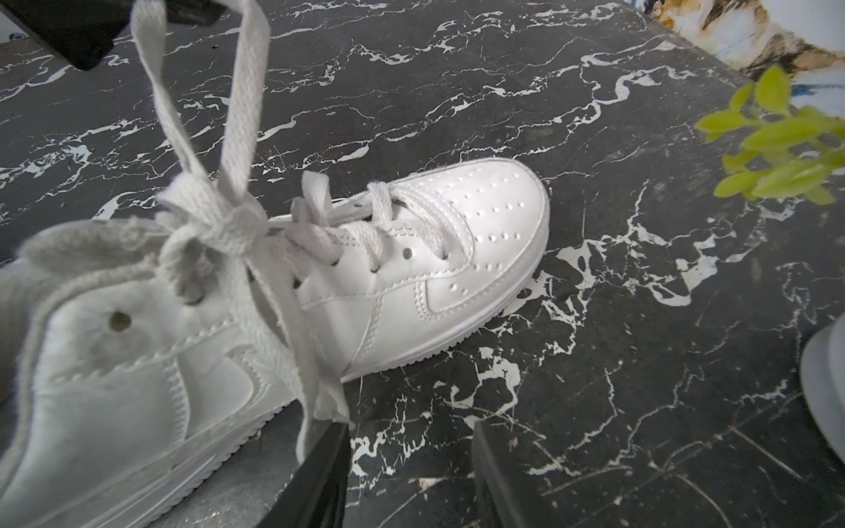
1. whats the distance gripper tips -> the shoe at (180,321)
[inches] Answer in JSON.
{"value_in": 2.9}
